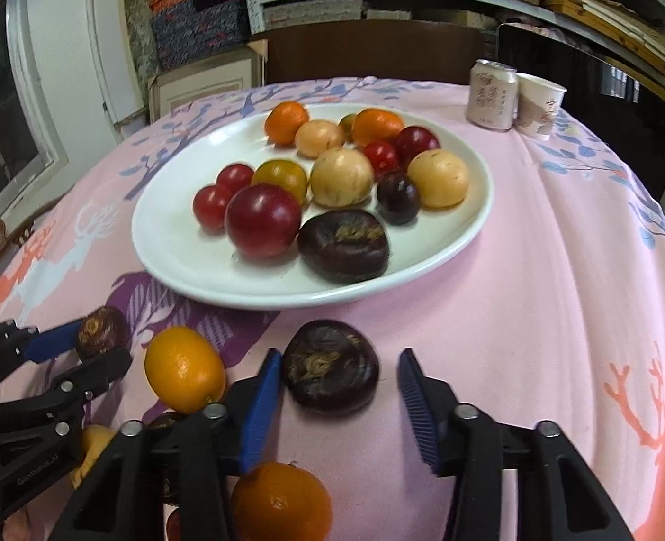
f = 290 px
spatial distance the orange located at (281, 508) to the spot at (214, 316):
11.0 cm
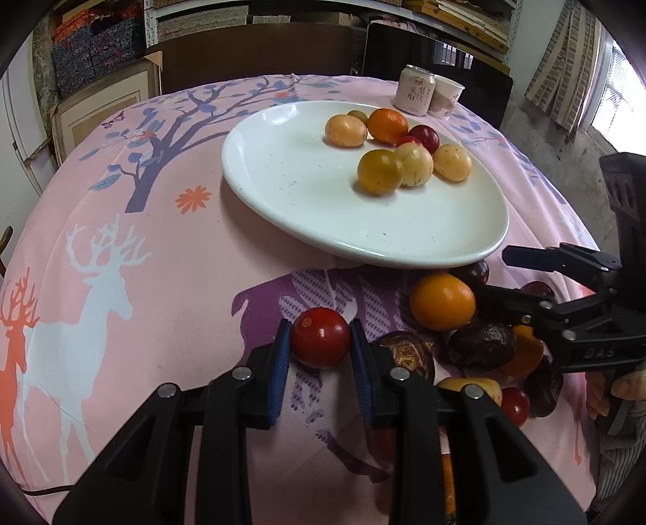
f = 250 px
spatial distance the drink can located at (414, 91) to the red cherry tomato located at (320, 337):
43.0 cm
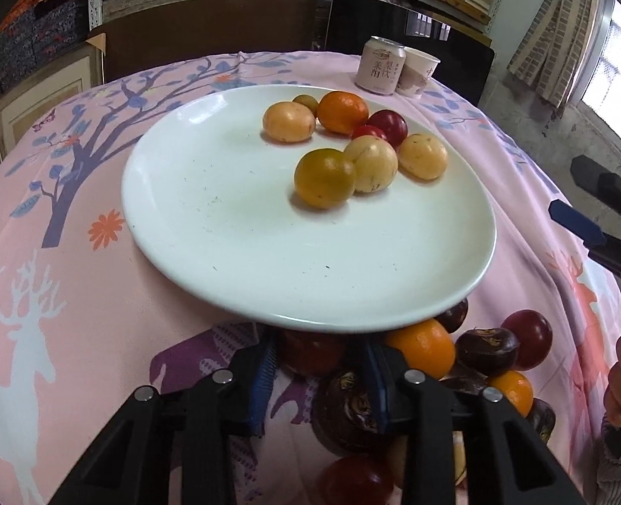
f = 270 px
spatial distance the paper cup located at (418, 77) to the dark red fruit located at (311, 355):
43.9 cm
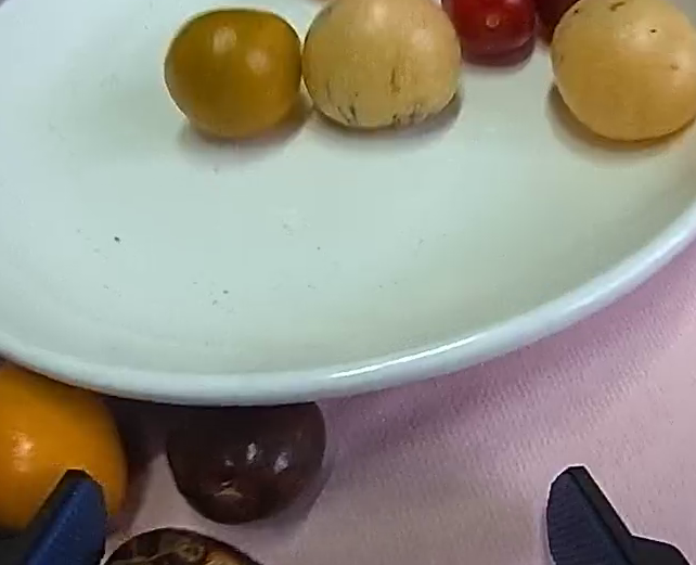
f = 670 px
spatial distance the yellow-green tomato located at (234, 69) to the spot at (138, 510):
11.0 cm
